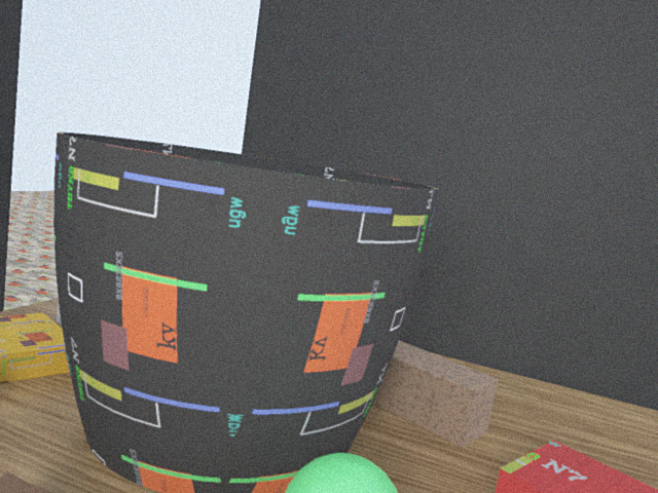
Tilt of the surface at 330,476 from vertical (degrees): 66
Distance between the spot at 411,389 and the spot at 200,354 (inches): 8
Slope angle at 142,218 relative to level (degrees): 87
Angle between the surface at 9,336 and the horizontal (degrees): 0
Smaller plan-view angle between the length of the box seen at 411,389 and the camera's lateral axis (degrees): 41
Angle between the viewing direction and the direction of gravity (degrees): 81
